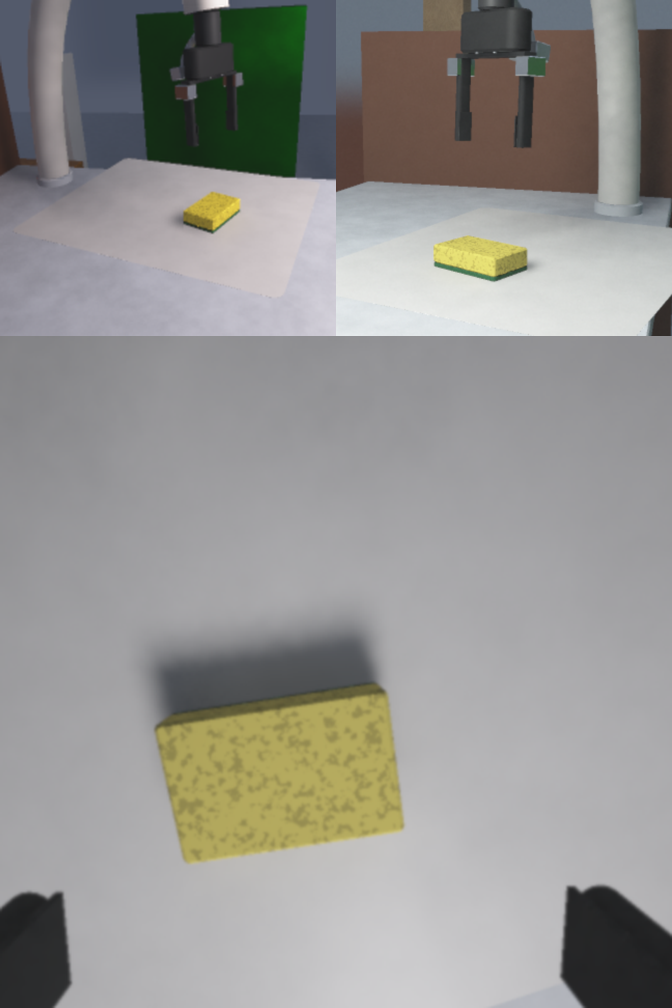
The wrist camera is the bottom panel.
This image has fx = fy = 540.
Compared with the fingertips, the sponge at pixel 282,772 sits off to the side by 1.5 centimetres left.
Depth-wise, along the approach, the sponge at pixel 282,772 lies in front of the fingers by 13.6 centimetres.
